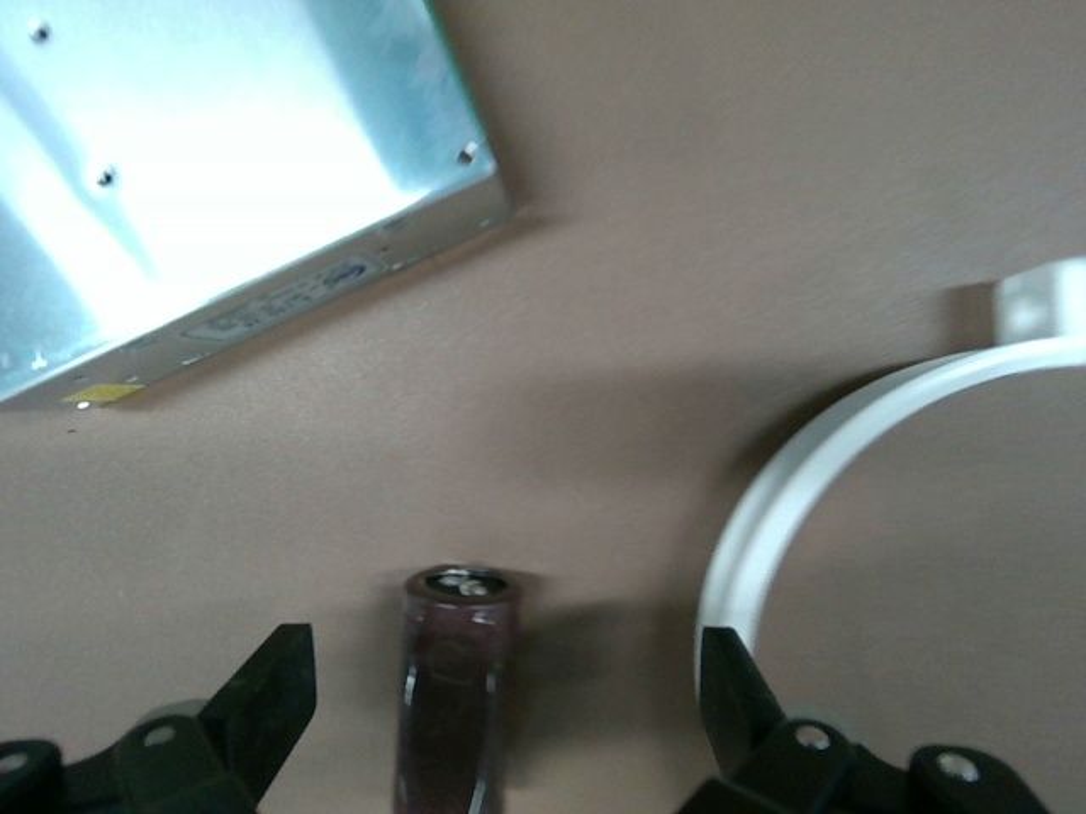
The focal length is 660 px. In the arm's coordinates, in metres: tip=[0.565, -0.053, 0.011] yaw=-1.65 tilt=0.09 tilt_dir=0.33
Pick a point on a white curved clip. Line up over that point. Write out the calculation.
White curved clip: at (1039, 304)
Where the gripper would land: (507, 662)
Gap right in the picture: about 0.130 m
Gap up in the picture: about 0.087 m
Picture right, in the arm's axes = (cos(yaw), sin(yaw)) = (cos(-1.65), sin(-1.65)) = (-0.079, -0.997)
Picture up, in the arm's axes = (-sin(yaw), cos(yaw)) = (0.997, -0.079)
Move = gap right * picture right + gap up * picture up = 0.130 * (-0.079, -0.997) + 0.087 * (0.997, -0.079) = (0.076, -0.136) m
New position = tip + move = (0.565, -0.053) + (0.076, -0.136) = (0.641, -0.189) m
Length of the move = sqrt(0.076^2 + (-0.136)^2) = 0.156 m
Lined up already (within 0.02 m)? 0.156 >= 0.02, so no
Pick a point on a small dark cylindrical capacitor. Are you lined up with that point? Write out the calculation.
Small dark cylindrical capacitor: at (459, 606)
Where the gripper would land: (507, 662)
Gap right in the picture: about -0.010 m
Gap up in the picture: about 0.016 m
Picture right, in the arm's axes = (cos(yaw), sin(yaw)) = (cos(-1.65), sin(-1.65)) = (-0.079, -0.997)
Picture up, in the arm's axes = (-sin(yaw), cos(yaw)) = (0.997, -0.079)
Move = gap right * picture right + gap up * picture up = -0.010 * (-0.079, -0.997) + 0.016 * (0.997, -0.079) = (0.017, 0.009) m
New position = tip + move = (0.565, -0.053) + (0.017, 0.009) = (0.582, -0.044) m
Length of the move = sqrt(0.017^2 + 0.009^2) = 0.019 m
Lined up (within 0.02 m)? 0.019 < 0.02, so yes
